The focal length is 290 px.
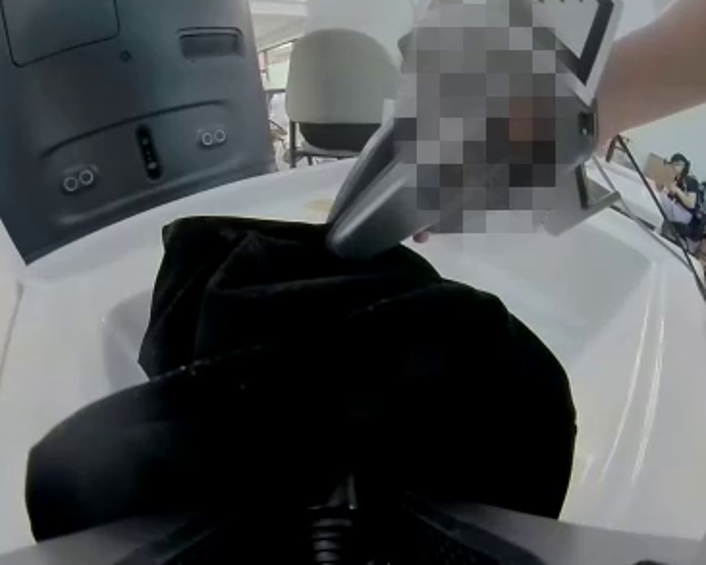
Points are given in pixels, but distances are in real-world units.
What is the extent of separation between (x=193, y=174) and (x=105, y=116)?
6.96 inches

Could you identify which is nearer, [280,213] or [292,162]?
[280,213]

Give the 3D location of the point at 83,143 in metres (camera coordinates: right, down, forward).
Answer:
(-0.383, -0.232, 0.324)

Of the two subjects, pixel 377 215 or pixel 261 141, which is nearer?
pixel 377 215

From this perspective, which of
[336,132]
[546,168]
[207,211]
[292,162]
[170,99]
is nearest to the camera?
[546,168]

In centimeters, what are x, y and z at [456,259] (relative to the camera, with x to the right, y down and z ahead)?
(17.4, -4.2, 49.6)

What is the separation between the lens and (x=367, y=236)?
0.158 m

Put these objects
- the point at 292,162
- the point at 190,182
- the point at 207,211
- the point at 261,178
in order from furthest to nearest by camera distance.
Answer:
the point at 292,162 → the point at 190,182 → the point at 261,178 → the point at 207,211

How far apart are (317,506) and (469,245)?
499 mm

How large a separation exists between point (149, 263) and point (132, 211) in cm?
27.9

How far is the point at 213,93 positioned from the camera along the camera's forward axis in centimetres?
45.1

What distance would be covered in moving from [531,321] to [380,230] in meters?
0.368

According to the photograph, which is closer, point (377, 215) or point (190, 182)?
point (377, 215)

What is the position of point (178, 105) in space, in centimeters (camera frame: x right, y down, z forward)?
(-27.1, -30.6, 41.2)

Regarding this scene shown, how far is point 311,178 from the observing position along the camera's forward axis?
380 millimetres

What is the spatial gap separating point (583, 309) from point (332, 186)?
409 mm

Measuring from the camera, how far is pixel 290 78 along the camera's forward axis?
90.8 centimetres

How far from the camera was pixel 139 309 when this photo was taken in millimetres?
199

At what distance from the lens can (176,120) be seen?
421 mm

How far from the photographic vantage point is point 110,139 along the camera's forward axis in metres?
0.353

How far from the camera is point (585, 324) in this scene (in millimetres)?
389

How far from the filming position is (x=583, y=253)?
395mm

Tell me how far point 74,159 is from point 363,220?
1.553 feet
